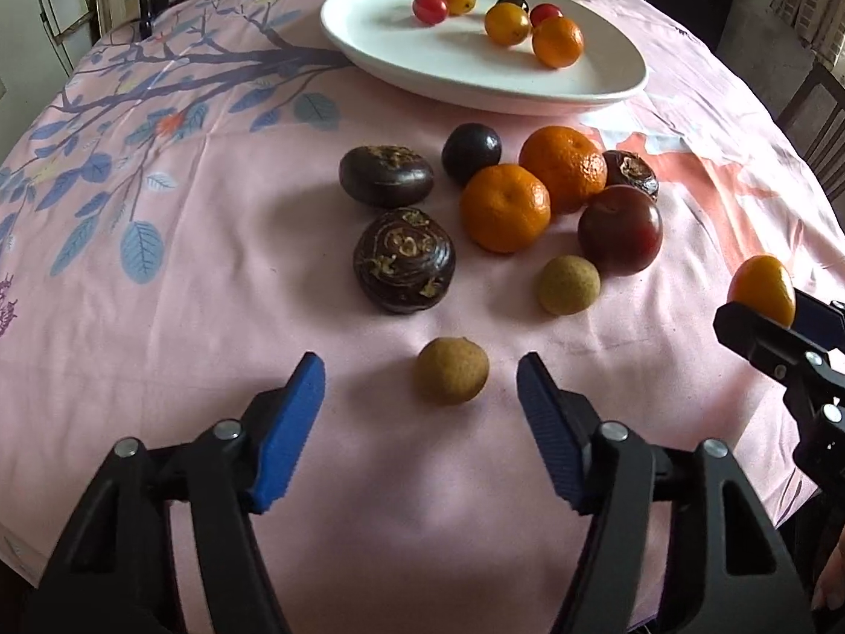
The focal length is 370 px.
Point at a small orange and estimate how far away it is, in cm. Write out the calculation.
Position in the image: (504, 204)
Edges: (474, 241), (534, 175)
Span in pixels = √((534 − 474)² + (241 − 175)²) = 89 px
True span ≈ 3.7 cm
Depth = focal length × true span / span in pixels = 370 × 3.7 / 89 = 15.4 cm
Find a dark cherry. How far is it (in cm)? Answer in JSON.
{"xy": [471, 150], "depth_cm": 16.0}
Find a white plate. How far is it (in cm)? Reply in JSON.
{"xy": [448, 62], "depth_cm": 23.1}
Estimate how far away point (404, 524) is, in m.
0.099
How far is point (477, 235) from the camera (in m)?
0.150
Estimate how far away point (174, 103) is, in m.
0.215
